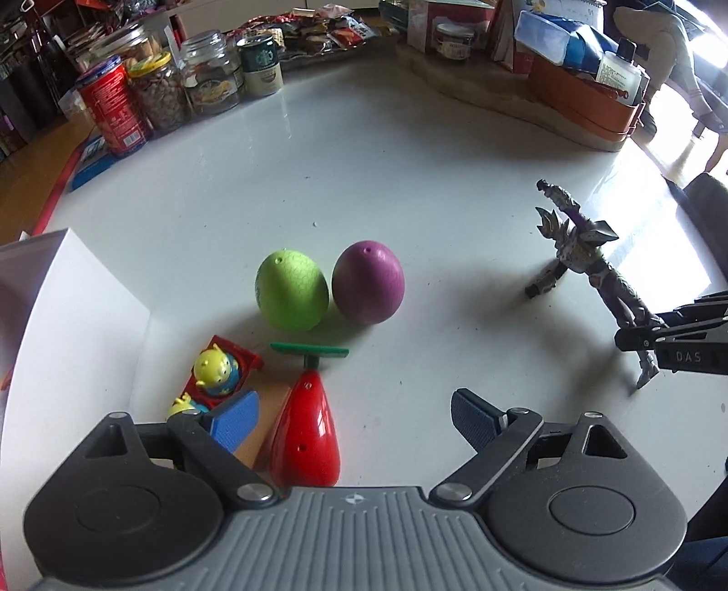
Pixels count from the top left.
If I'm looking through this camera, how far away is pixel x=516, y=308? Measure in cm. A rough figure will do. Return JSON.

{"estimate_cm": 24}

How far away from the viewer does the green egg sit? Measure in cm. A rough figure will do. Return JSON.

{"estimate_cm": 19}

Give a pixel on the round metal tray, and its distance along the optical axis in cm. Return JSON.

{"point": null, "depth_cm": null}

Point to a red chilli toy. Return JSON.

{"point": [305, 436]}

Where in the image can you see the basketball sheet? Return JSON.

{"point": null}

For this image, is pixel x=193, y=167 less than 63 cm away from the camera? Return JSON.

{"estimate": true}

